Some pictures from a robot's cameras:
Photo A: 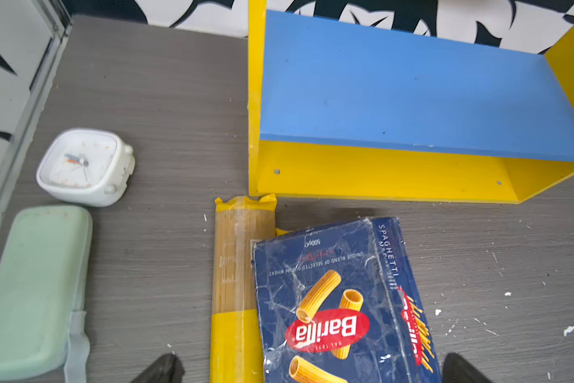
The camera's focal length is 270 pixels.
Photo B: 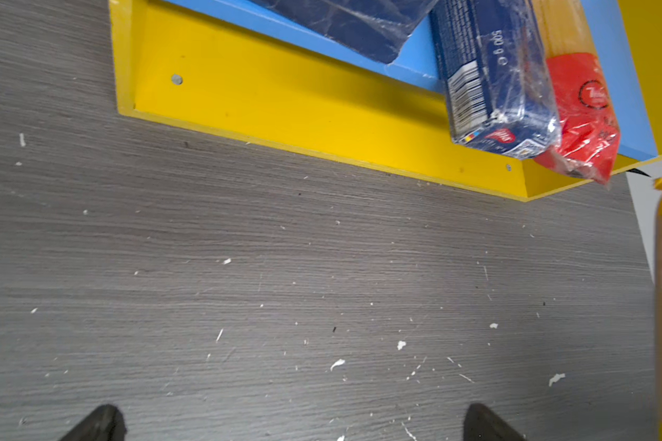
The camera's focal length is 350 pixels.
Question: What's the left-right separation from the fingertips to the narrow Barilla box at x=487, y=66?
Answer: 12.5 cm right

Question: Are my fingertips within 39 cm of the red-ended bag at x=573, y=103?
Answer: Yes

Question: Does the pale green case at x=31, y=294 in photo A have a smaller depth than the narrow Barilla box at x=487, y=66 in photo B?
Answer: No

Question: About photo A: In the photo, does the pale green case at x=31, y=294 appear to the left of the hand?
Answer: Yes

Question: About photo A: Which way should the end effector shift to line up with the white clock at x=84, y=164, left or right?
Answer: Left

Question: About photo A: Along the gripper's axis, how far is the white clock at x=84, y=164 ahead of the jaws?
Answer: 28.5 cm

